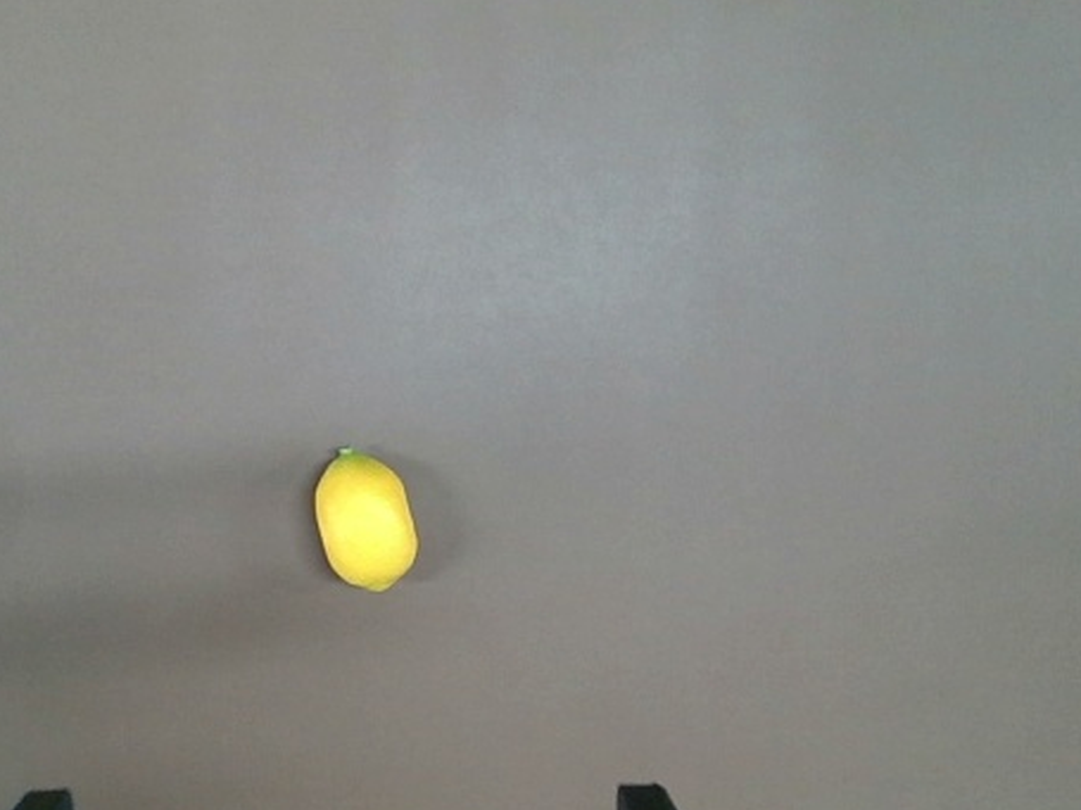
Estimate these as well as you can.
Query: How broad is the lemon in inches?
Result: 2.4 inches
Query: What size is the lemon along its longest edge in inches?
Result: 3.6 inches
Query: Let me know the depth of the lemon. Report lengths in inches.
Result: 22.1 inches
